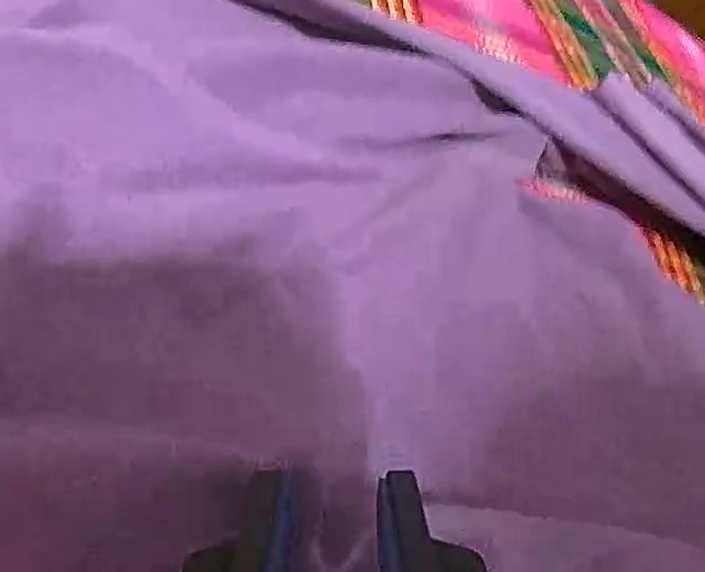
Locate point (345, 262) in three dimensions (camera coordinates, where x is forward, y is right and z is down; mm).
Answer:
(200, -2, -7)

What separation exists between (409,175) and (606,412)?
0.106 metres

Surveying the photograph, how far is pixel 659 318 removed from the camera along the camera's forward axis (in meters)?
0.245

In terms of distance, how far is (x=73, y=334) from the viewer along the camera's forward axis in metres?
0.152

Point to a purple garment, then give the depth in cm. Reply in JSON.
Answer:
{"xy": [124, 227], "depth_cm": 17.4}

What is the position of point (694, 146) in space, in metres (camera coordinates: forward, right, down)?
(0.288, 0.164, -0.068)

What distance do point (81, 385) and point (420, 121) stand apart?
0.159 m

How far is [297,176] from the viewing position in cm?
21.3

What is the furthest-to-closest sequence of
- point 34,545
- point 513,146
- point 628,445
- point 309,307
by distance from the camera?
1. point 513,146
2. point 628,445
3. point 309,307
4. point 34,545

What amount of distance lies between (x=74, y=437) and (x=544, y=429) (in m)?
0.134

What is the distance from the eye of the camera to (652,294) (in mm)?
249

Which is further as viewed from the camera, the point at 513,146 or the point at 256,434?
the point at 513,146

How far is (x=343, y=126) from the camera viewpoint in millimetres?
233

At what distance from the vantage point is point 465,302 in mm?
207

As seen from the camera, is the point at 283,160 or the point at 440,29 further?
the point at 440,29

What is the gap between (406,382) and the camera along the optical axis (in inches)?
7.24

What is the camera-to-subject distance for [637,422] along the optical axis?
0.214 meters

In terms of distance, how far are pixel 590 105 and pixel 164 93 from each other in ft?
0.607
